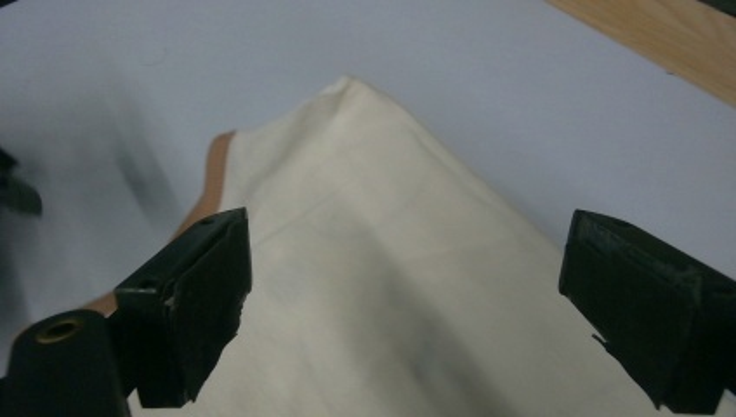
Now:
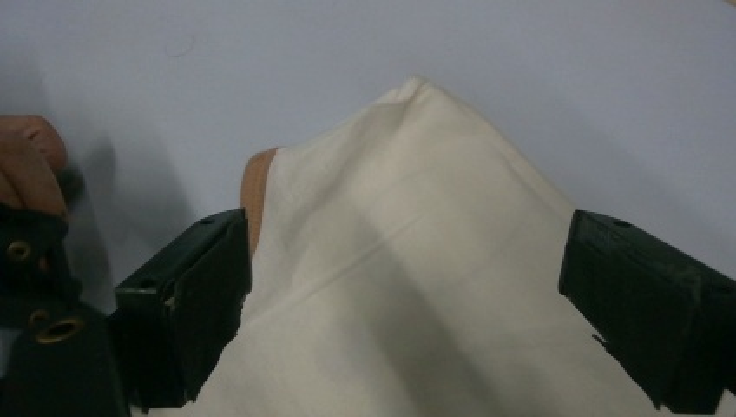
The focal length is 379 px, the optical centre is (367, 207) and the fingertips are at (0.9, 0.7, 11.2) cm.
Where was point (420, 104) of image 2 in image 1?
[351, 96]
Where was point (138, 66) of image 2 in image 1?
[115, 72]
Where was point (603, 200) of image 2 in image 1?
[503, 177]
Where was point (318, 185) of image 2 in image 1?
[269, 158]
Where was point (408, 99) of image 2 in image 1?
[342, 92]
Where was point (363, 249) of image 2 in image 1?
[306, 205]
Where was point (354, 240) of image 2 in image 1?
[299, 199]
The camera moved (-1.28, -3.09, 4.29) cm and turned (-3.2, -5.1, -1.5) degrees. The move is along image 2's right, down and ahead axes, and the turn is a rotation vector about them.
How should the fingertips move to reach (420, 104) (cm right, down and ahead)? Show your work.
Same point in image 1: (351, 96)
Lens distortion: small
Corrected for the turn = (351, 96) rotated by (3.2, 5.1, 1.5) degrees = (388, 73)
Shift in x = 388 - 420 = -32 px
Pixels from centre = 388 - 367 = 21 px
Depth = (focal length * move right - pixels from centre * move ahead) / shift = (379 * (-1.28) - 21 * 4.29) / (-32) = (-485.12 - 90.09) / (-32) = -575.21 / (-32) = 18.0 cm
Right of the camera = (x - centre x) * depth / focal length = (420 - 367) * 18.0 / 379 = 2.5 cm
Down from the camera = (y - centre y) * depth / focal length = (104 - 207) * 18.0 / 379 = -4.9 cm
From the fingertips = (right, down, depth) - fingertips = (2.5, -4.9, 18.0) - (0.9, 0.7, 11.2) = (1.6, -5.6, 6.8) cm
Between the fingers? no
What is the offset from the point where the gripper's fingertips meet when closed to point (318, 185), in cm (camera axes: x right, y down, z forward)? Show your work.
Same point in image 1: (269, 158)
Lens distortion: small
Corrected for the turn = (269, 158) rotated by (3.2, 5.1, 1.5) degrees = (305, 135)
Shift in y = 135 - 185 = -50 px
Pixels from centre = 135 - 207 = -72 px
Depth = (focal length * move down - pixels from centre * move ahead) / shift = (379 * (-3.09) - (-72) * 4.29) / (-50) = (-1171.11 - (-308.88)) / (-50) = -862.23 / (-50) = 17.2 cm
Right of the camera = (x - centre x) * depth / focal length = (318 - 367) * 17.2 / 379 = -2.2 cm
Down from the camera = (y - centre y) * depth / focal length = (185 - 207) * 17.2 / 379 = -1.0 cm
From the fingertips = (right, down, depth) - fingertips = (-2.2, -1.0, 17.2) - (0.9, 0.7, 11.2) = (-3.1, -1.7, 6.0) cm
Between the fingers? no
